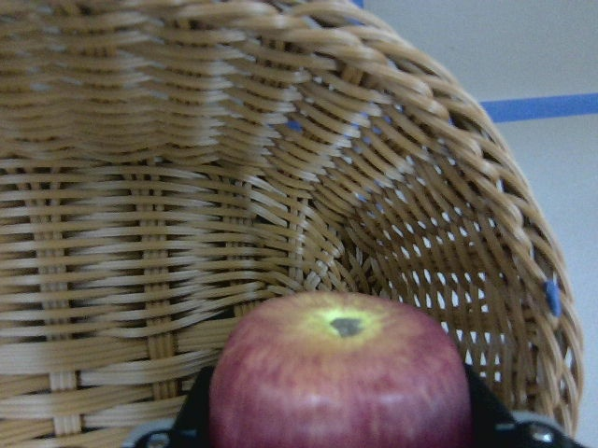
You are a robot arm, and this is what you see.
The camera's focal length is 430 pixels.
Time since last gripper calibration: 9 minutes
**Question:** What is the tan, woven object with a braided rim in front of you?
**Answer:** It is a wicker basket.

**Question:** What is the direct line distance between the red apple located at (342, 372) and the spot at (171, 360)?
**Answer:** 7 centimetres

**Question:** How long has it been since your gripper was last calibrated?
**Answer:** 9 minutes

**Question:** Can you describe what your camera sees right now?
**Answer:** A red and yellow fruit that looks like an apple is close to the camera, at the bottom of the view. Behind it is a tan woven wicker basket with a braided rim. The basket sits on a pale surface with a blue strip across it.

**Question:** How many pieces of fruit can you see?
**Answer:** I can see one piece of fruit.

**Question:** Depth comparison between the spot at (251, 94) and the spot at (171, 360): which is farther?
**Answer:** the spot at (171, 360)

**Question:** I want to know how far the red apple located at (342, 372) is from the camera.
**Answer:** 11 centimetres

